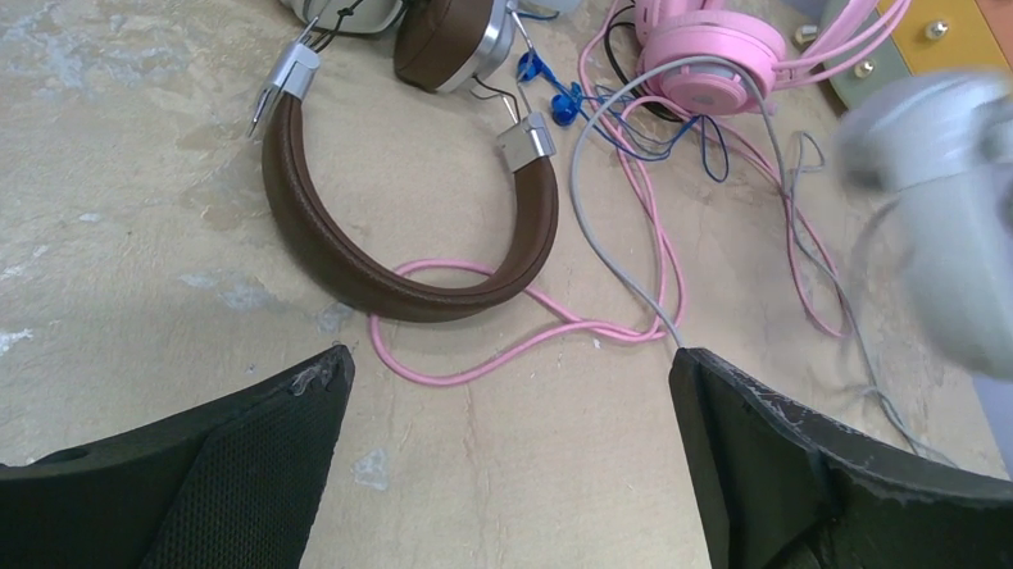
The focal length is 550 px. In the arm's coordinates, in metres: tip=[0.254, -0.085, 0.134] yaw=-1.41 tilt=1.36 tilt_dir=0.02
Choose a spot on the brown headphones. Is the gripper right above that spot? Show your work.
Brown headphones: at (454, 36)
Spot straight below the gripper: (369, 434)
Error right in the image ≈ -0.007 m (measured parallel to the ground, though from here the point appears right of the landing spot)
Error up in the image ≈ 0.187 m
Image right, in the arm's axes = (cos(yaw), sin(yaw)) = (cos(-1.41), sin(-1.41)) = (0.160, -0.987)
Image up, in the arm's axes = (-sin(yaw), cos(yaw)) = (0.987, 0.160)
Move = error right × image right + error up × image up = -0.007 × (0.160, -0.987) + 0.187 × (0.987, 0.160) = (0.183, 0.037) m
Target = tip + move = (0.254, -0.085) + (0.183, 0.037) = (0.437, -0.048) m
Length of the move = √(0.183² + 0.037²) = 0.187 m
Lined up (within 0.02 m)? 0.187 ≥ 0.02, so no
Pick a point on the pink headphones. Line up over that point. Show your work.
Pink headphones: at (685, 23)
Spot straight below the gripper: (369, 434)
Error right in the image ≈ 0.157 m
Error up in the image ≈ 0.295 m
Image right, in the arm's axes = (cos(yaw), sin(yaw)) = (cos(-1.41), sin(-1.41)) = (0.160, -0.987)
Image up, in the arm's axes = (-sin(yaw), cos(yaw)) = (0.987, 0.160)
Move = error right × image right + error up × image up = 0.157 × (0.160, -0.987) + 0.295 × (0.987, 0.160) = (0.316, -0.108) m
Target = tip + move = (0.254, -0.085) + (0.316, -0.108) = (0.570, -0.193) m
Length of the move = √(0.316² + (-0.108)²) = 0.334 m
Lined up before the move (within 0.02 m)? 0.334 ≥ 0.02, so no
